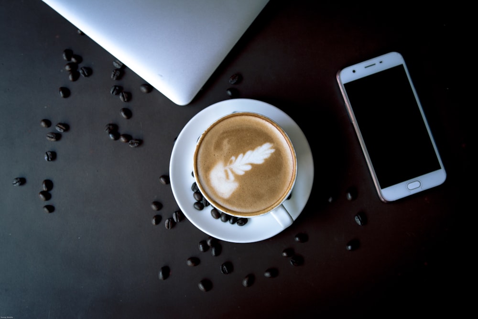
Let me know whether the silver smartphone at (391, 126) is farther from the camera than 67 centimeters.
no
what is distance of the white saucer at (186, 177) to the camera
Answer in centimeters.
43.9 centimeters
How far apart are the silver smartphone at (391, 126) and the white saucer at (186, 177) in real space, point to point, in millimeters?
228 millimeters
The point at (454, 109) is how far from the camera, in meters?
0.470 meters
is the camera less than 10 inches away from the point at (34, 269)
no
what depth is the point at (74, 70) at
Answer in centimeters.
46.6 centimeters
